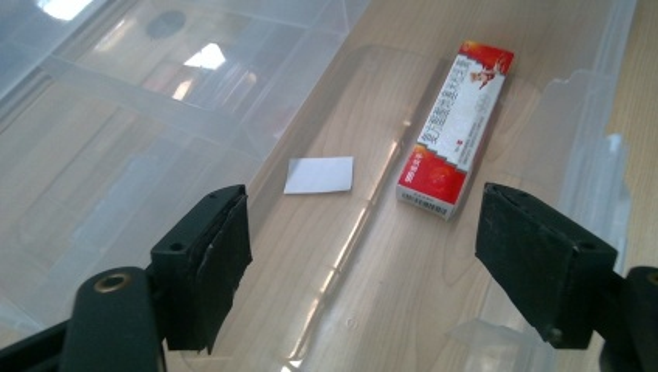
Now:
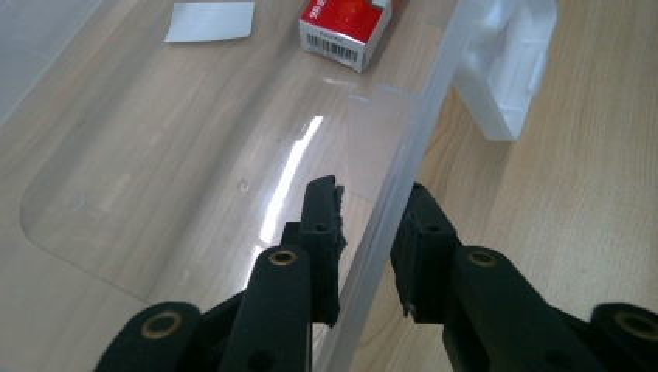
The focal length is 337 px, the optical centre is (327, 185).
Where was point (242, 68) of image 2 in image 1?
[345, 215]
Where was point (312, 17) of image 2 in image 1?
[407, 182]
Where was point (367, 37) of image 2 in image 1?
[454, 199]
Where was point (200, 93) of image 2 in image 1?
[312, 237]
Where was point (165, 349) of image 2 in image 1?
on the gripper
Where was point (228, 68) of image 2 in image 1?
[334, 215]
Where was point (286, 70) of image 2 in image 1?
[382, 217]
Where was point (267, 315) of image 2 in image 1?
on the gripper
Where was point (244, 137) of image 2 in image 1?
[349, 278]
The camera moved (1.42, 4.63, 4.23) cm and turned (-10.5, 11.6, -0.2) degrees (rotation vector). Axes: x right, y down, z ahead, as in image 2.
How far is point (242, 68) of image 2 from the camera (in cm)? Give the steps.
In image 1: (345, 215)
Lens distortion: small
Corrected for the turn = (345, 215) rotated by (10.5, -11.6, 0.2) degrees = (276, 153)
Parallax in y = 153 - 68 = 85 px
Pixels from centre = 153 - 185 = -32 px
Depth = (focal length · move down - pixels from centre · move ahead) / parallax = (337 · 4.63 - (-32) · 4.23) / 85 = (1560.31 - (-135.36)) / 85 = 1695.67 / 85 = 19.9 cm
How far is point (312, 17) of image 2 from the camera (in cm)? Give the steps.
In image 1: (407, 182)
Lens distortion: small
Corrected for the turn = (407, 182) rotated by (10.5, -11.6, 0.2) degrees = (338, 120)
Parallax in y = 120 - 17 = 103 px
Pixels from centre = 120 - 185 = -65 px
Depth = (focal length · move down - pixels from centre · move ahead) / parallax = (337 · 4.63 - (-65) · 4.23) / 103 = (1560.31 - (-274.95)) / 103 = 1835.26 / 103 = 17.8 cm
